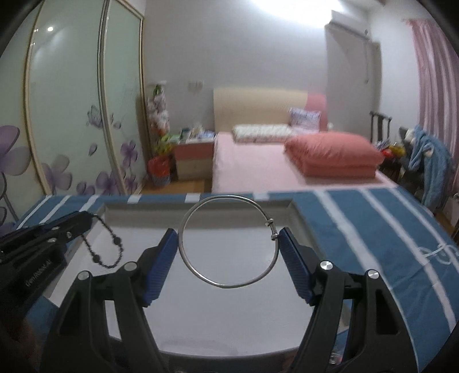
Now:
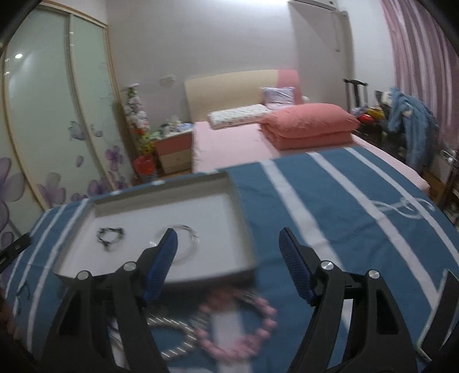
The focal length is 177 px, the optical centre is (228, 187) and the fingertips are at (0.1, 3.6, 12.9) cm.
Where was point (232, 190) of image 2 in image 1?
[298, 223]
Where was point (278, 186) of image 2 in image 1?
[339, 223]
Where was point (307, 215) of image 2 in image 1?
[373, 260]
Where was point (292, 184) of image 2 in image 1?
[353, 223]
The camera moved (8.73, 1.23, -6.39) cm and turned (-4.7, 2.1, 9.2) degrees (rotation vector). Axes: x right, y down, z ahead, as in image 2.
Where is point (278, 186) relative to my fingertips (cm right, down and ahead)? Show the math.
In image 1: (339, 223)
Lens distortion: too large to triangulate
Depth by eye ≈ 31.9 cm
Right of the camera ≈ 9.2 cm
Down from the camera ≈ -0.1 cm
Offset = (right, down, depth) - fingertips = (9.2, -0.1, 31.9) - (0.1, 3.6, 12.9) = (9.1, -3.7, 19.0) cm
Between the fingers? no
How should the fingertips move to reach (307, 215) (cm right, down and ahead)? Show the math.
In image 1: (373, 260)
Lens distortion: too large to triangulate
Depth by eye ≈ 24.6 cm
Right of the camera ≈ 12.0 cm
Down from the camera ≈ 4.2 cm
Offset = (right, down, depth) - fingertips = (12.0, 4.2, 24.6) - (0.1, 3.6, 12.9) = (11.9, 0.6, 11.7) cm
Between the fingers? no
